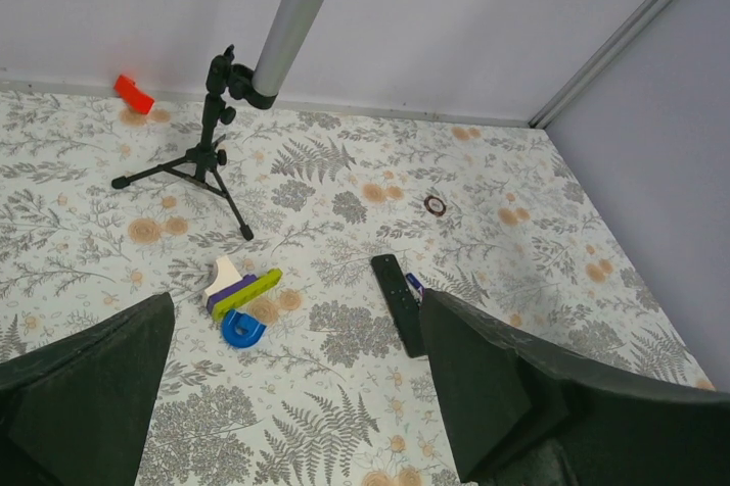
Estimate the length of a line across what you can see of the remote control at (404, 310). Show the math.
True size ≈ 14.9 cm
Opposite edges: (382, 255), (423, 356)
Size in pixels = √((423 − 382)² + (356 − 255)²) = 109 px
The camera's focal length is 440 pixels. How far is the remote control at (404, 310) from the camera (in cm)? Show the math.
Distance from the camera = focal length × true size ÷ size in pixels = 440 × 14.9 ÷ 109 = 60.1 cm
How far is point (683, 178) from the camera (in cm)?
76.1
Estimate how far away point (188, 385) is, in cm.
47.4
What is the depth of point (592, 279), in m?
0.761
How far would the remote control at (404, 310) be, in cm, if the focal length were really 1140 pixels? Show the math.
Distance from the camera = focal length × true size ÷ size in pixels = 1140 × 14.9 ÷ 109 = 155.8 cm
